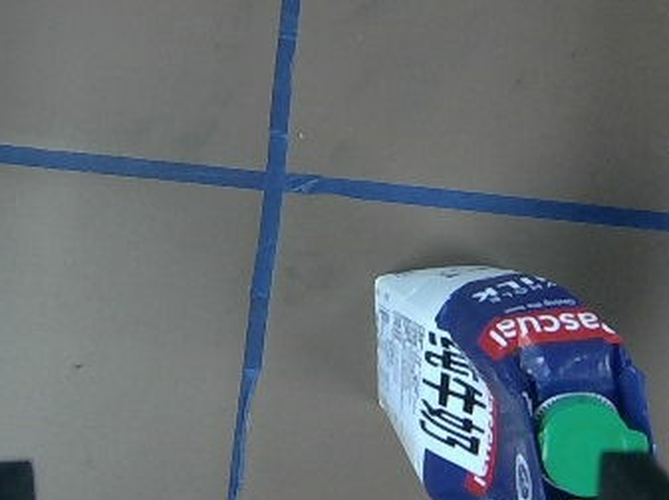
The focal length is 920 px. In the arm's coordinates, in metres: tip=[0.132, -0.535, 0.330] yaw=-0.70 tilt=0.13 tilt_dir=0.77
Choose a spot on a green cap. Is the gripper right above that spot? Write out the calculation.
Green cap: at (580, 425)
Going straight down, the gripper lands at: (259, 263)
Gap right in the picture ≈ 0.102 m
Gap up in the picture ≈ -0.036 m
Picture right, in the arm's axes = (cos(yaw), sin(yaw)) = (cos(-0.70), sin(-0.70)) = (0.765, -0.644)
Picture up, in the arm's axes = (-sin(yaw), cos(yaw)) = (0.644, 0.765)
Move = gap right · picture right + gap up · picture up = 0.102 · (0.765, -0.644) + (-0.036) · (0.644, 0.765) = (0.055, -0.093) m
New position = tip + move = (0.132, -0.535) + (0.055, -0.093) = (0.187, -0.628) m
Length of the move = √(0.055² + (-0.093)²) = 0.108 m
Lined up (within 0.02 m)? 0.108 ≥ 0.02, so no
